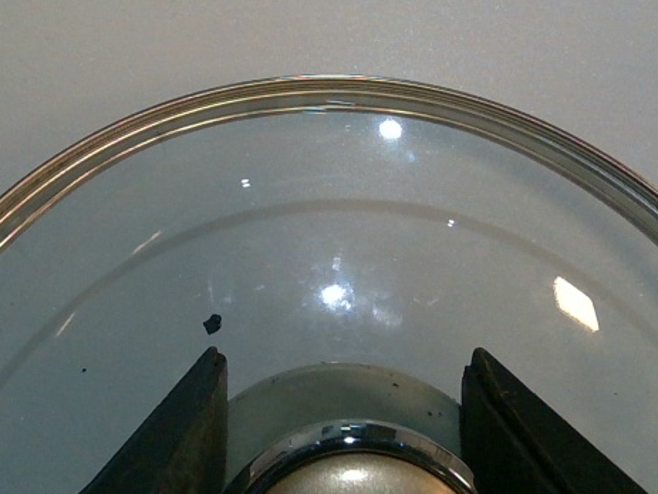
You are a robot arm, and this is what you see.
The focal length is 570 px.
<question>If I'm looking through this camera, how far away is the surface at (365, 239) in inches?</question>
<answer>approx. 7 inches</answer>
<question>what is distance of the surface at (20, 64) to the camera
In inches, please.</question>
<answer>approx. 8 inches</answer>
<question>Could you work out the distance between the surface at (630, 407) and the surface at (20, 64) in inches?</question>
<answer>approx. 9 inches</answer>
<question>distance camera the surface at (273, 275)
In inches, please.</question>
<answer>approx. 7 inches</answer>
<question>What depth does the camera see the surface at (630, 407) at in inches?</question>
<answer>approx. 6 inches</answer>
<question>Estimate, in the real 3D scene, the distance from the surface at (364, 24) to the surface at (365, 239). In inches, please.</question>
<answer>approx. 3 inches</answer>
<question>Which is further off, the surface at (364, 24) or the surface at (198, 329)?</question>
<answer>the surface at (364, 24)</answer>
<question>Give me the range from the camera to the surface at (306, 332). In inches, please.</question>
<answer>approx. 7 inches</answer>
